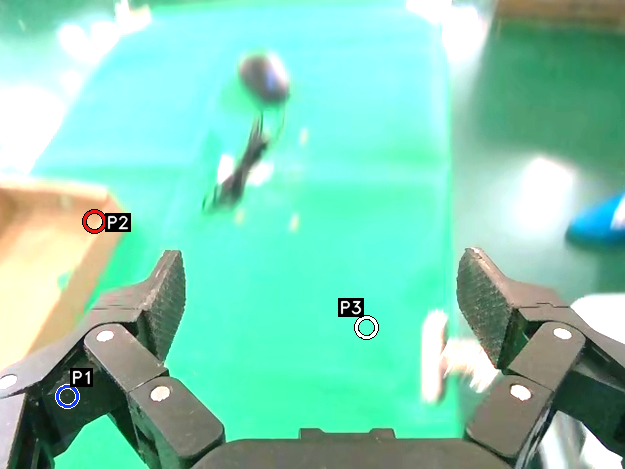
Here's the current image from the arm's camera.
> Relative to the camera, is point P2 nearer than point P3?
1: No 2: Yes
1
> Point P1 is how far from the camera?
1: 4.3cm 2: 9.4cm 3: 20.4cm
2
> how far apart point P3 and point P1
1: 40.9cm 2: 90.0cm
1
